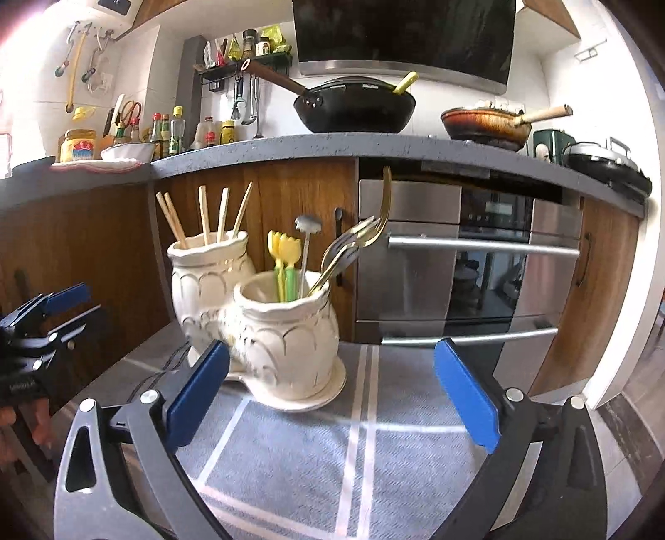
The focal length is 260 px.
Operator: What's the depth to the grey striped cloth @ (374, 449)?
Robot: The depth is 176 millimeters.
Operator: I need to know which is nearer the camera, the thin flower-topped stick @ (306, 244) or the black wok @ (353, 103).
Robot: That's the thin flower-topped stick.
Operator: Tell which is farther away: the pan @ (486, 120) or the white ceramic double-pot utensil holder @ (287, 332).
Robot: I'd go with the pan.
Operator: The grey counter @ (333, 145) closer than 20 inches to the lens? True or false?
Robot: True
